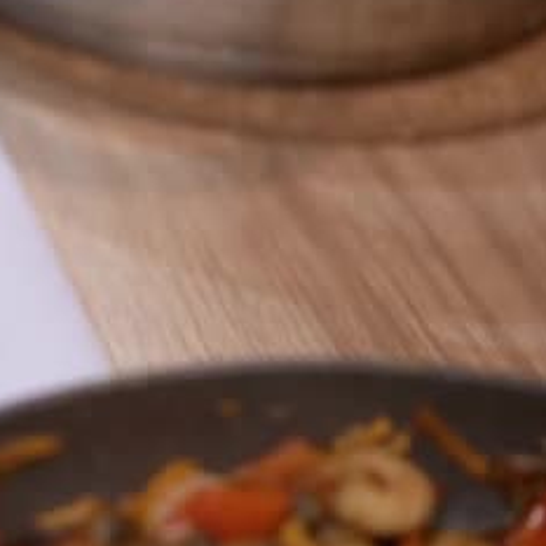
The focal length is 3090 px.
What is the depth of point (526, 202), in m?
1.00
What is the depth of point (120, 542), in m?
0.75
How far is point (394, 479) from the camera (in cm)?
75.8
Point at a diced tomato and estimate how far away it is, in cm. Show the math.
Position in the image: (237, 512)
Edges: (181, 512), (291, 509)
Apparent size = √((291 - 181)² + (512 - 509)²) = 110 px
Real size ≈ 2.7 cm
Distance from the camera = focal length × real size / apparent size = 3090 × 2.7 / 110 = 75.8 cm
